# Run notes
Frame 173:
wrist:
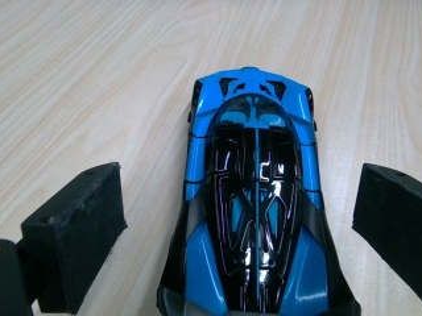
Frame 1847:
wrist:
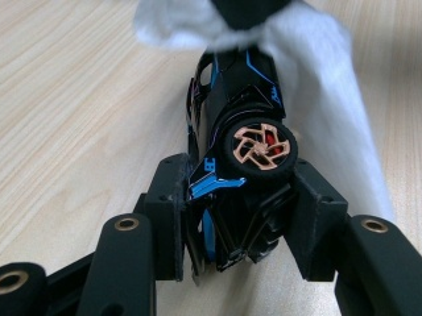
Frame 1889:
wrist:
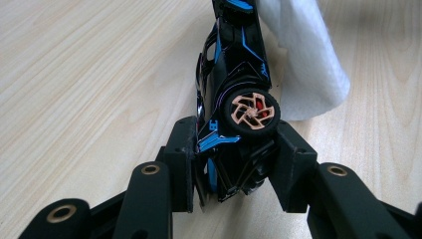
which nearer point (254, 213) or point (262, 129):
Point (262, 129)
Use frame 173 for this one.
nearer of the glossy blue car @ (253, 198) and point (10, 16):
The glossy blue car @ (253, 198)
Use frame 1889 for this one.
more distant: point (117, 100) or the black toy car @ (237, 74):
Point (117, 100)
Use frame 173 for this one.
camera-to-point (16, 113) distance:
0.180m
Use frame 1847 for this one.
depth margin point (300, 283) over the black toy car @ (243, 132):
0.050m
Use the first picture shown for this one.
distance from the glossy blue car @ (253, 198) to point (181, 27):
0.169m
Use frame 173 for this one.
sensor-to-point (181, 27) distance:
0.227m
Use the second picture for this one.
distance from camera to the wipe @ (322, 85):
0.100m
